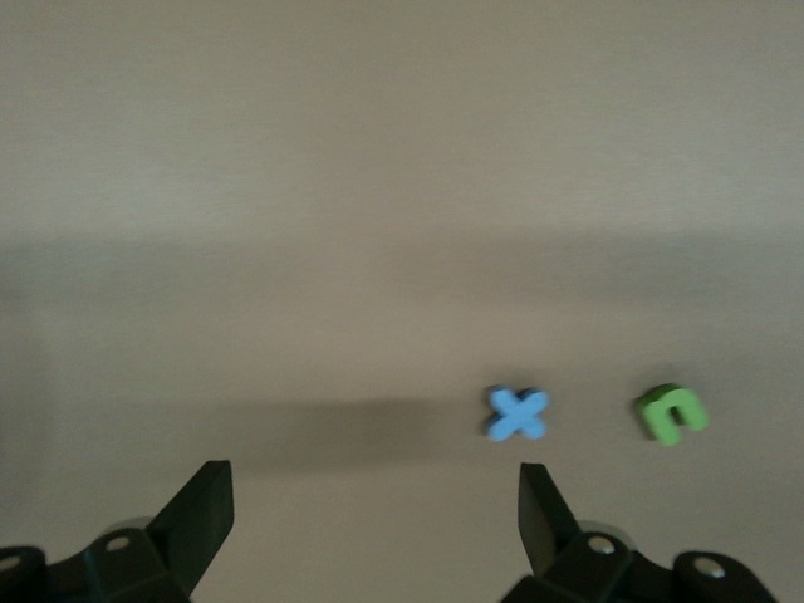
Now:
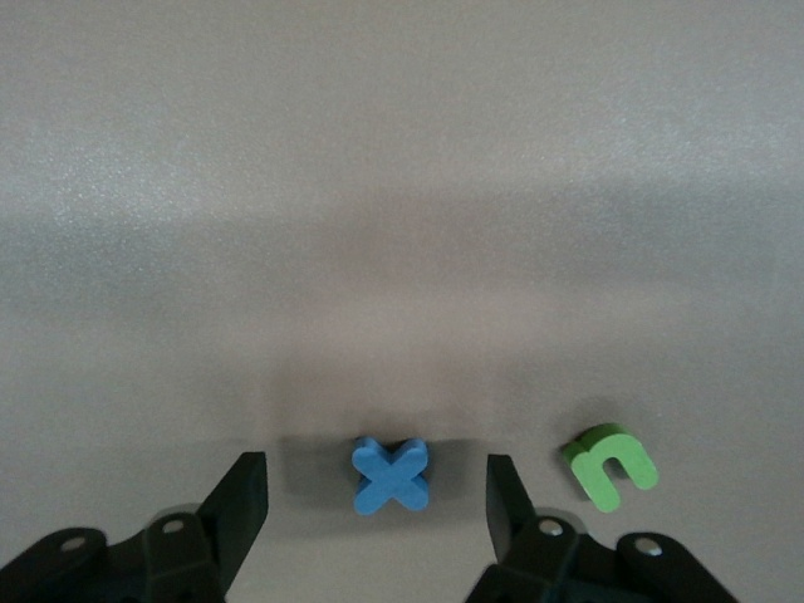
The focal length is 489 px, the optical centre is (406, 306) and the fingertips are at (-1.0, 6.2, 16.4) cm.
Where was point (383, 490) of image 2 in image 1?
[513, 422]
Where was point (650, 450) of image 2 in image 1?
[701, 403]
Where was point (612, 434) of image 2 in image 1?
[674, 389]
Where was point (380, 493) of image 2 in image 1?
[510, 424]
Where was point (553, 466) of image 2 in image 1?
[628, 413]
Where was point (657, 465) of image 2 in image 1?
[706, 414]
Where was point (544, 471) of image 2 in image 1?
[620, 417]
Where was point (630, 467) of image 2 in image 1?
[688, 413]
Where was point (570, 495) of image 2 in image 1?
[640, 436]
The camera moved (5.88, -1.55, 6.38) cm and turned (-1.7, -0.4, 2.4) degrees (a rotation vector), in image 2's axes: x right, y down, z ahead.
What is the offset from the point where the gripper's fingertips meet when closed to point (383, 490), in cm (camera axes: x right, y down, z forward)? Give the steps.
In image 1: (513, 422)
Lens distortion: small
Without the rotation = (513, 422) rotated by (1.7, 0.4, -2.4) degrees = (520, 402)
Parallax in x = 520 - 383 = 137 px
Pixels from centre = 520 - 406 = 114 px
Depth = (focal length * move right - pixels from centre * move ahead) / parallax = (489 * 5.88 - 114 * 6.38) / 137 = (2875.32 - 727.32) / 137 = 2148 / 137 = 15.7 cm
Right of the camera = (x - centre x) * depth / focal length = (383 - 406) * 15.7 / 489 = -0.7 cm
Down from the camera = (y - centre y) * depth / focal length = (490 - 306) * 15.7 / 489 = 5.9 cm
From the fingertips = (right, down, depth) - fingertips = (-0.7, 5.9, 15.7) - (-1.0, 6.2, 16.4) = (0.3, -0.3, -0.7) cm
Between the fingers? yes
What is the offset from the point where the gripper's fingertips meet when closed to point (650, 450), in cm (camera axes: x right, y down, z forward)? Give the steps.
In image 1: (701, 403)
Lens distortion: small
Without the rotation = (701, 403) rotated by (1.7, 0.4, -2.4) degrees = (708, 376)
Parallax in y = 376 - 450 = -74 px
Pixels from centre = 376 - 306 = 70 px
Depth = (focal length * move down - pixels from centre * move ahead) / parallax = (489 * (-1.55) - 70 * 6.38) / (-74) = (-757.95 - 446.6) / (-74) = -1204.55 / (-74) = 16.3 cm
Right of the camera = (x - centre x) * depth / focal length = (650 - 406) * 16.3 / 489 = 8.1 cm
Down from the camera = (y - centre y) * depth / focal length = (450 - 306) * 16.3 / 489 = 4.8 cm
From the fingertips = (right, down, depth) - fingertips = (8.1, 4.8, 16.3) - (-1.0, 6.2, 16.4) = (9.1, -1.4, -0.1) cm
Between the fingers? no
